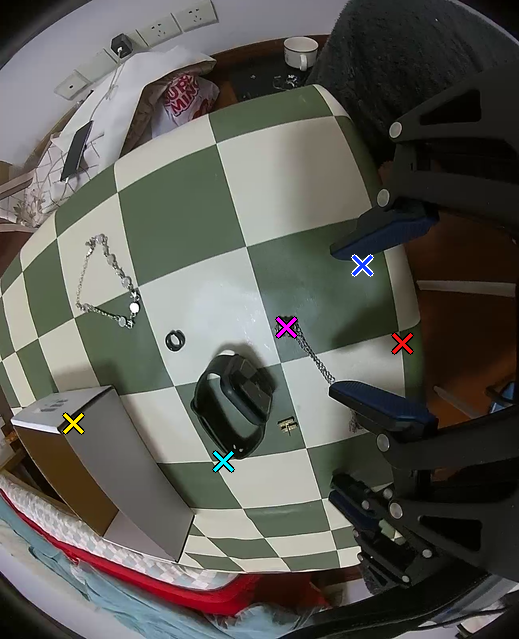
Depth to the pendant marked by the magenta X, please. 0.150 meters
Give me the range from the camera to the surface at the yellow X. 0.116 meters
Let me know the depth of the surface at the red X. 0.148 meters
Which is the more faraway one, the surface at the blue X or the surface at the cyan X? The surface at the cyan X
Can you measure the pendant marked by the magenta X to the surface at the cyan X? 0.127 meters
